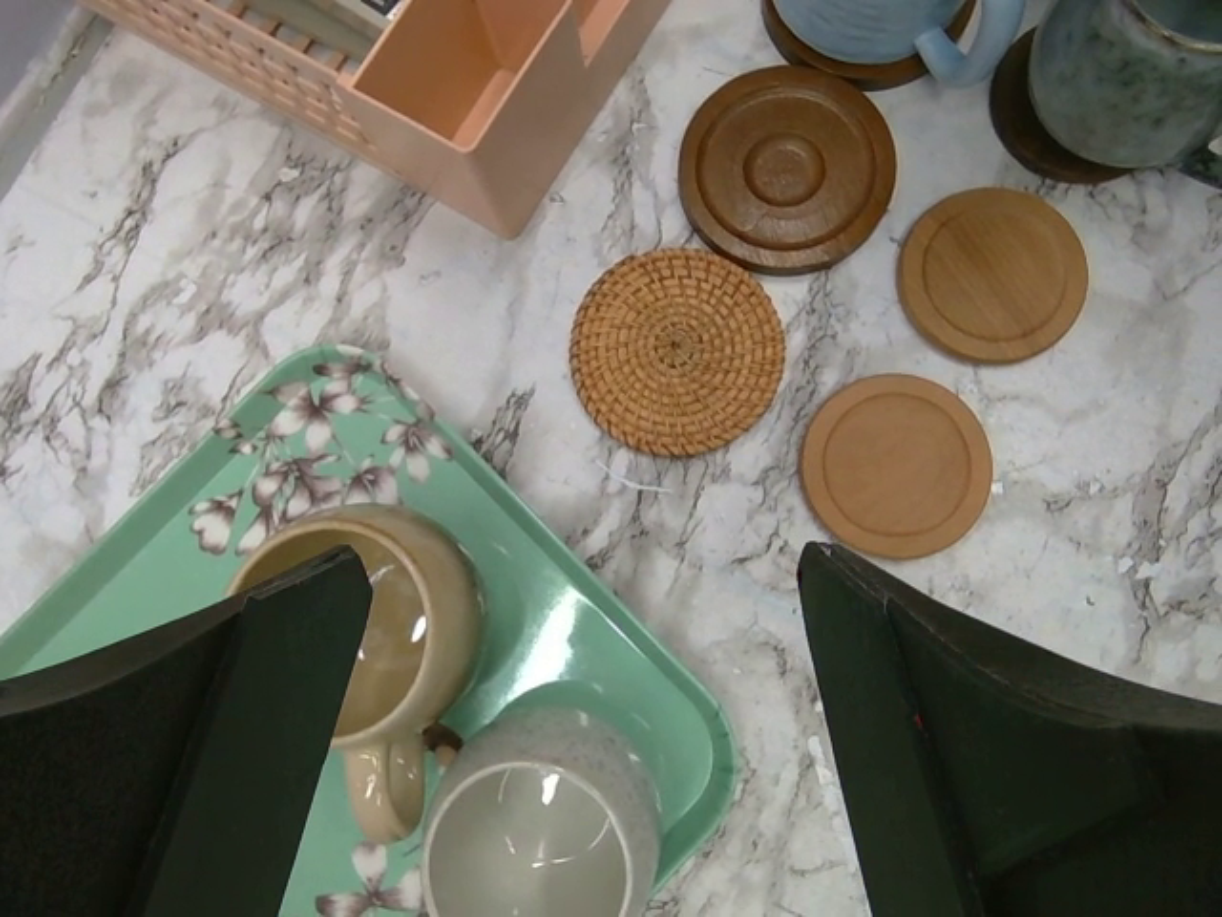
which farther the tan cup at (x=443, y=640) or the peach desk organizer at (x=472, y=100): The peach desk organizer
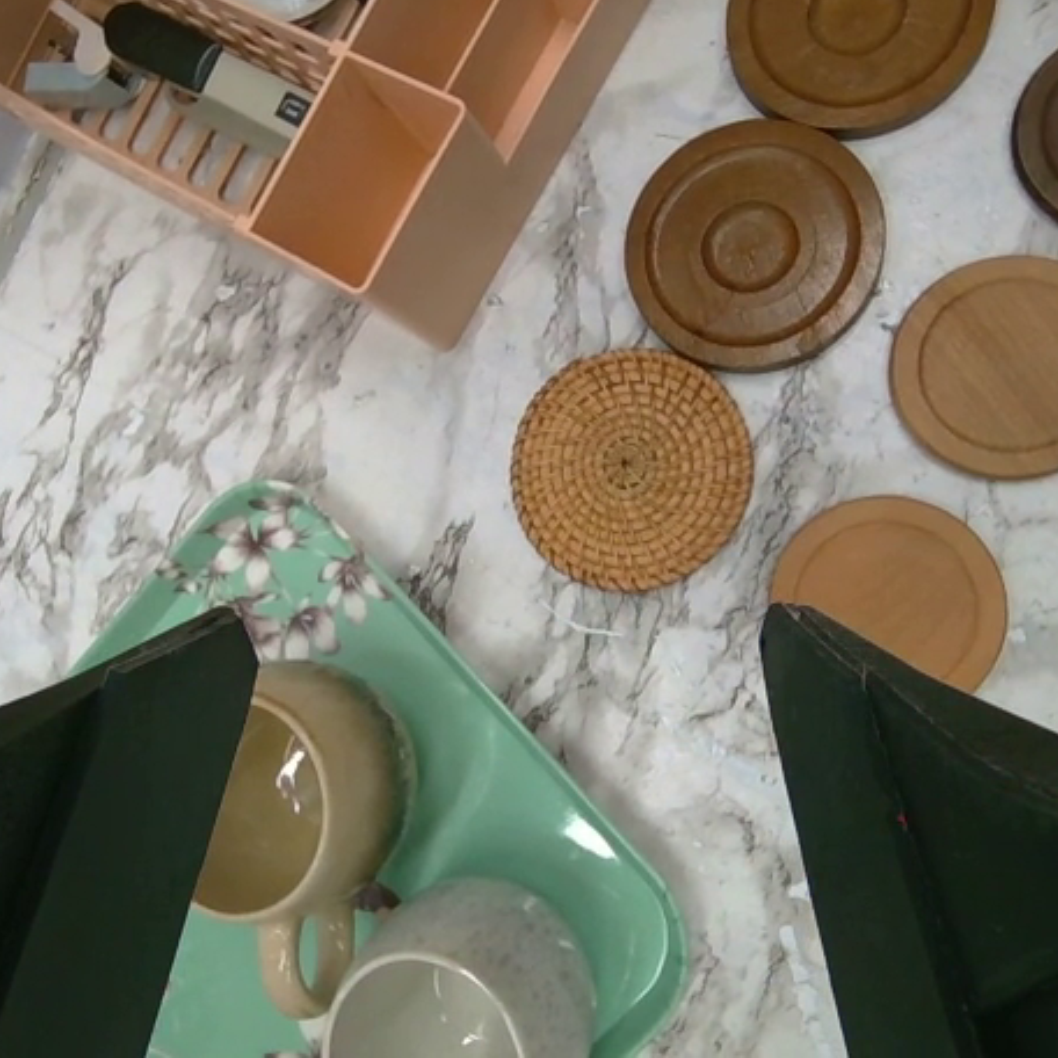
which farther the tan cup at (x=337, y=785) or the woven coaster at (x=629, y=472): The woven coaster
